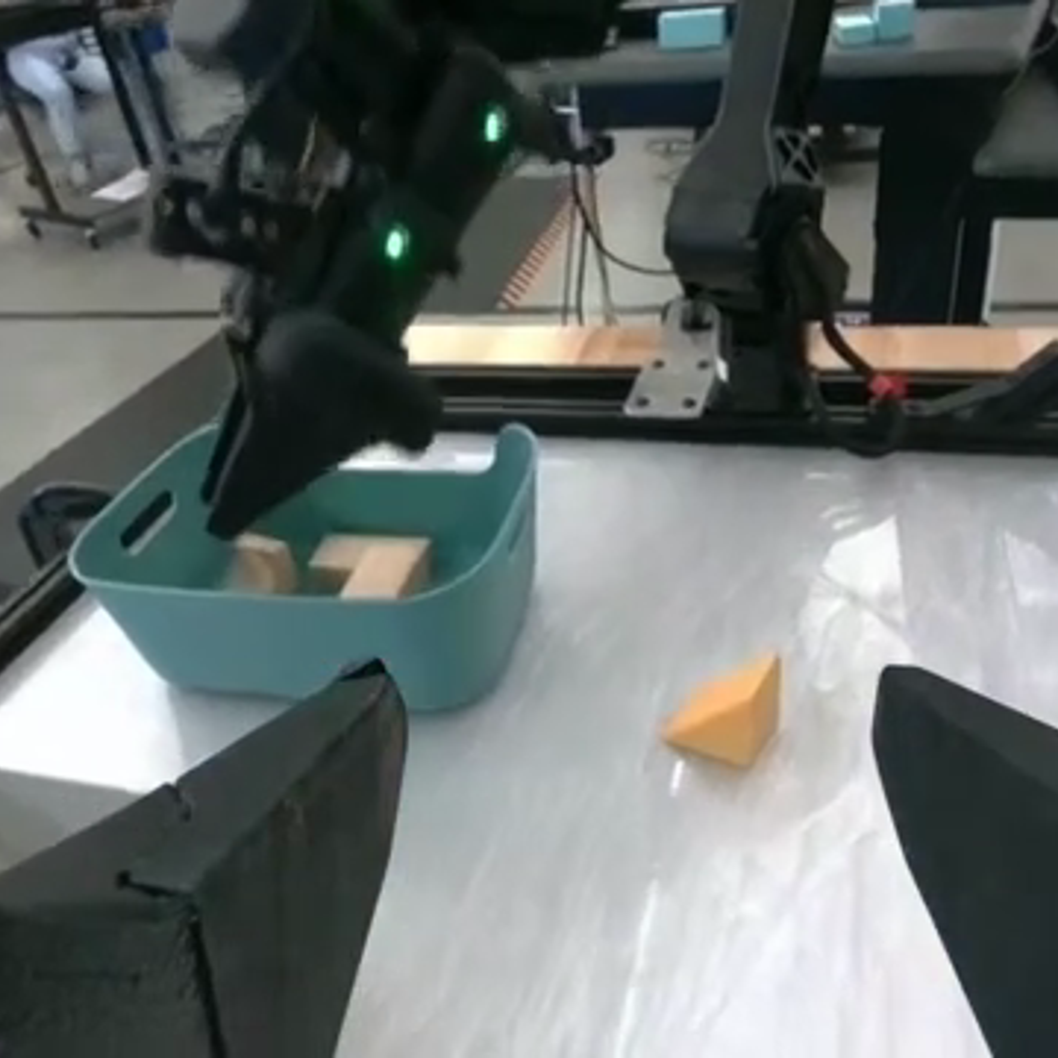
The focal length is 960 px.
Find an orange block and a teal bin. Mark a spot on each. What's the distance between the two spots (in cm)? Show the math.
Orange block: pixel (721, 724), depth ≈ 40.2 cm
Teal bin: pixel (227, 642), depth ≈ 44.0 cm
Offset across the image ≈ 22.4 cm
Depth offset = 44.0 − 40.2 = 3.8 cm
Distance = √(offset across the image² + depth offset²) = √(22.4² + 3.8²) = 22.7 cm
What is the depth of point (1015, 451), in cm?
56.6
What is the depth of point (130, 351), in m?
3.379
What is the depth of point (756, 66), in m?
0.500
